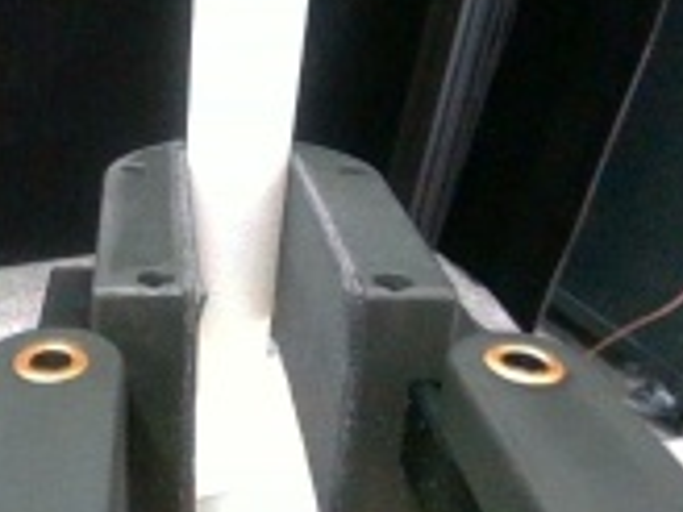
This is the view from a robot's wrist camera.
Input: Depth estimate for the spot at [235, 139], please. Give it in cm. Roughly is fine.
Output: 10 cm.
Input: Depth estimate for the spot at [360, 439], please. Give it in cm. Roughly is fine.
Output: 8 cm.
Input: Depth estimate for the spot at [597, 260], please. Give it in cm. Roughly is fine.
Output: 171 cm.
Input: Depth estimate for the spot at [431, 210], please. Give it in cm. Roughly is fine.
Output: 164 cm.
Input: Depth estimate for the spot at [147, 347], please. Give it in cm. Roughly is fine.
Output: 8 cm.
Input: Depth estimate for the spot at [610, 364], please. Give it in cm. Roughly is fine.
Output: 178 cm.
